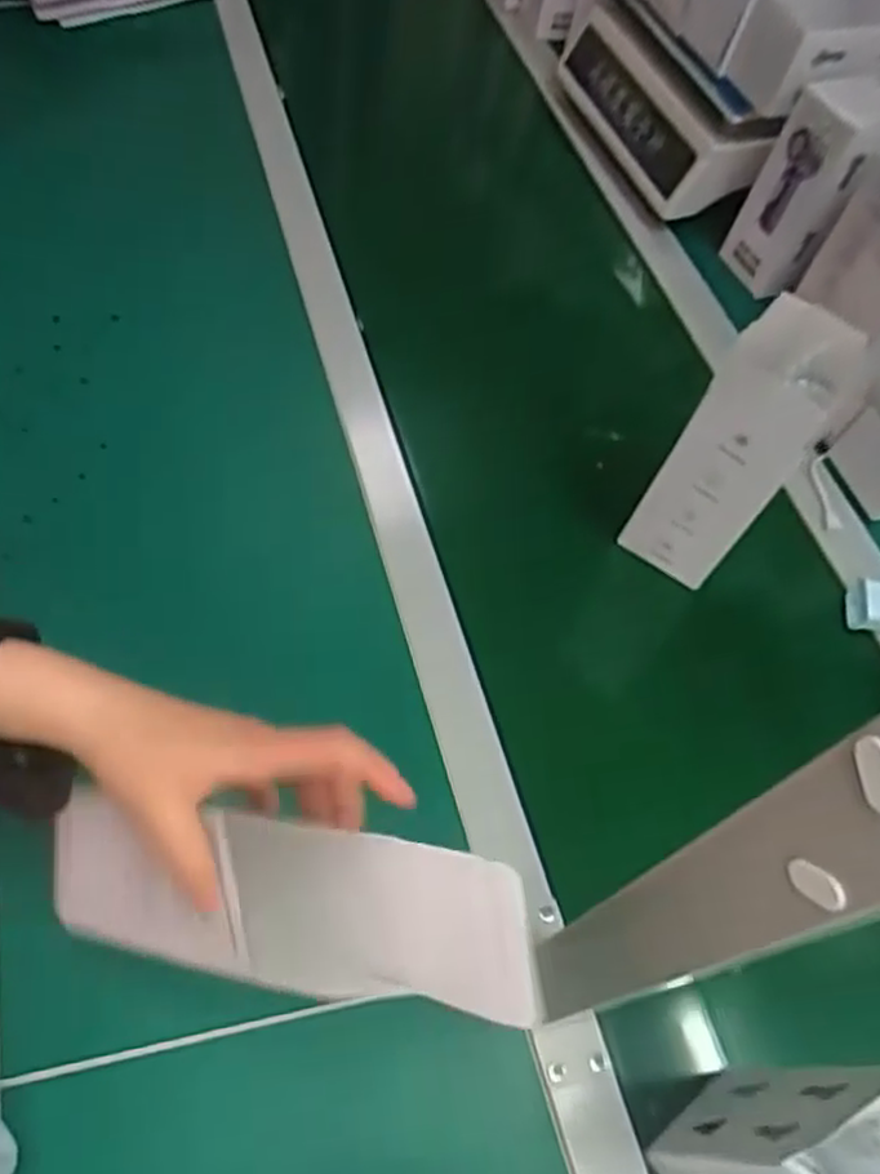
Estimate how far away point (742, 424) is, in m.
0.558
